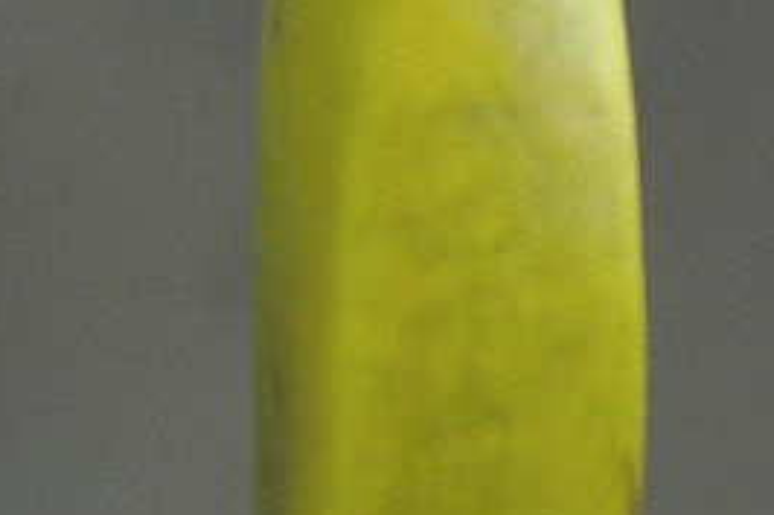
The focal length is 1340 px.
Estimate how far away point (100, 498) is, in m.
0.432
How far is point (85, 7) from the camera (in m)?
0.452
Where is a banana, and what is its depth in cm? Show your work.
Location: (446, 210)
Endpoints: (261, 203), (639, 210)
Size in the image = sqrt((639 - 261)**2 + (210 - 203)**2) = 378 px
True size ~ 3.4 cm
Distance = focal length * true size / size in the image = 1340 * 3.4 / 378 = 12.1 cm
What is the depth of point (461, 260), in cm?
11.4
